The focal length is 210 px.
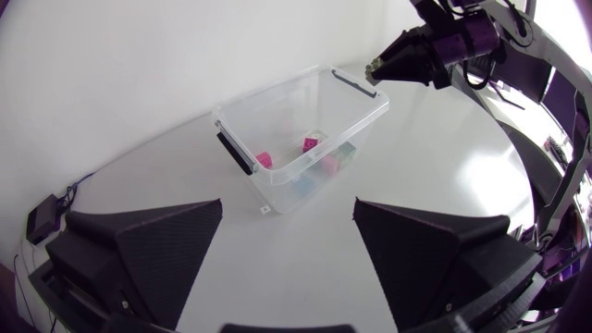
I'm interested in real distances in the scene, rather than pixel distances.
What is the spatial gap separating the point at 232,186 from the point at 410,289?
42.6 centimetres

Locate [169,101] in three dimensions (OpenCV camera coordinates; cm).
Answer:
(-34.2, -14.4, 53.1)

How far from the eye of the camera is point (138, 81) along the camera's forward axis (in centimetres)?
43.6

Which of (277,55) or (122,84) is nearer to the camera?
(122,84)

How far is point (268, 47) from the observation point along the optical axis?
599mm

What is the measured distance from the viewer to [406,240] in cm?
6.0

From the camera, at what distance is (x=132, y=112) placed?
0.475 metres

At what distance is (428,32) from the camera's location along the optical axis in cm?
19.5

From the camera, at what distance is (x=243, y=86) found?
646mm

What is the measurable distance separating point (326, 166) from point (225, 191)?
22.3 centimetres

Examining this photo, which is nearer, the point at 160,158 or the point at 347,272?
the point at 347,272

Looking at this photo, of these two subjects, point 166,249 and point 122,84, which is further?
point 122,84

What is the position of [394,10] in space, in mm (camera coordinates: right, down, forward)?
(514, -673, 743)

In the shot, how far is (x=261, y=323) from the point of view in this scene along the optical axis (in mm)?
259

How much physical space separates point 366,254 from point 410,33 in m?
0.377

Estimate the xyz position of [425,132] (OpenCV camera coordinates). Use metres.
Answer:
(0.423, -0.055, 0.539)

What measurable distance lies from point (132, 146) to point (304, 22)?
0.686 meters

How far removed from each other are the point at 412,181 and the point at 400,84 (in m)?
0.473

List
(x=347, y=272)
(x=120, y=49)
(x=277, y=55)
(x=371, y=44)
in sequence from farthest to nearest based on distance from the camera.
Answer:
1. (x=371, y=44)
2. (x=277, y=55)
3. (x=120, y=49)
4. (x=347, y=272)

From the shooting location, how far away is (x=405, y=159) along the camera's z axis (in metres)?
0.476

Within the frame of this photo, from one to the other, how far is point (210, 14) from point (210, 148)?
0.359 meters

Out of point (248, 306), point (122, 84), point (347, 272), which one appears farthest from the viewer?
point (122, 84)

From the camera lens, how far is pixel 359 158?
48.4 cm
